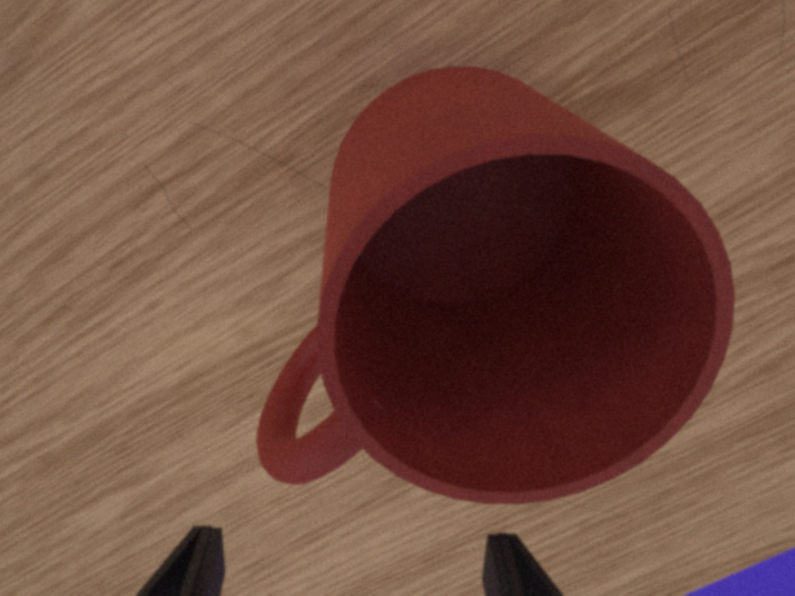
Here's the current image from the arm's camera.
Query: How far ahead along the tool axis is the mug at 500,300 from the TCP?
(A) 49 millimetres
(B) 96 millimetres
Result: (B)
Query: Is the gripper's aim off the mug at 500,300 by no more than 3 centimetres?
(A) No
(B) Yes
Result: (A)
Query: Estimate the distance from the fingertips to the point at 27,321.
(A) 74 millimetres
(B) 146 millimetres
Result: (B)
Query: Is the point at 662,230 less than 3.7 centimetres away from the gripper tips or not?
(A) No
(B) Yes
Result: (A)
